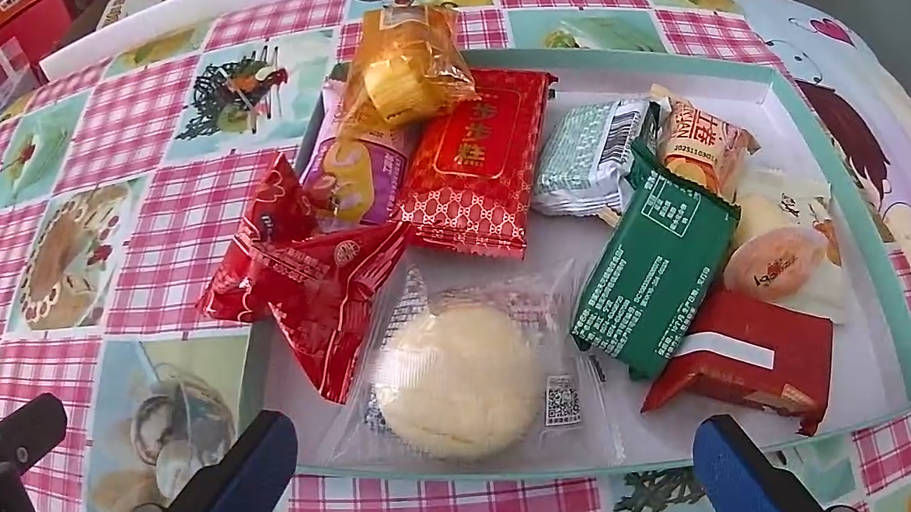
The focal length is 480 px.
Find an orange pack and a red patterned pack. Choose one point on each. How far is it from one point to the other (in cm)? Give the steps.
Orange pack: at (404, 68), depth ≈ 19.4 cm
Red patterned pack: at (478, 161), depth ≈ 21.1 cm
Difference in the image plane ≈ 5.1 cm
Depth difference = 21.1 - 19.4 = 1.7 cm
Total distance = √(difference in the image plane² + depth difference²) = √(5.1² + 1.7²) = 5.4 cm
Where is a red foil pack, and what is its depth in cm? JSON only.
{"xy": [311, 287], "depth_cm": 15.4}
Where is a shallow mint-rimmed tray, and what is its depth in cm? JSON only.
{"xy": [863, 224], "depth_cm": 19.8}
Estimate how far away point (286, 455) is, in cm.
9.5
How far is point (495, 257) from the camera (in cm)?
21.3
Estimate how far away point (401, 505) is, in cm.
16.9
